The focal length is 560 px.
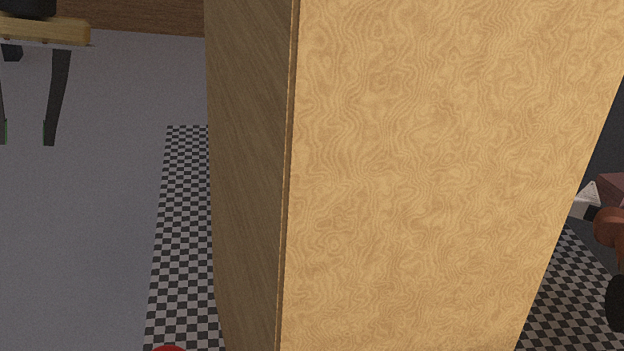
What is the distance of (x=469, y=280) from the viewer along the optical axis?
1.569 feet

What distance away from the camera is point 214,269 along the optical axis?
2.868ft

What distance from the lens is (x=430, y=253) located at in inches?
17.50

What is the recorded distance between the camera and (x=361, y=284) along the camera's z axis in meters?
0.441

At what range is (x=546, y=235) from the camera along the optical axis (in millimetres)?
475

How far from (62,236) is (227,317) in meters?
1.664

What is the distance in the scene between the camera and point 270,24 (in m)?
0.358

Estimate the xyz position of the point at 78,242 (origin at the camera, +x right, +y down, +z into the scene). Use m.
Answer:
(-0.907, 0.261, 2.168)

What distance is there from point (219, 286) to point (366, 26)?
0.592 meters

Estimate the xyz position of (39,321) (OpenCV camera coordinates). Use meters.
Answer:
(-0.897, 0.480, 1.837)

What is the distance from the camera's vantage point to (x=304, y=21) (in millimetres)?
308

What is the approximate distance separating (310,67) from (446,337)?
311mm

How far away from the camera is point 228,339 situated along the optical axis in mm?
789

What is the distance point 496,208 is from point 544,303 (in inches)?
24.54

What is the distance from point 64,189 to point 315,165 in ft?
7.712

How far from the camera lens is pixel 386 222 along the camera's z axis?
16.21 inches

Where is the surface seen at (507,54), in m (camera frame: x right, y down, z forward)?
(0.125, -0.078, 0.361)
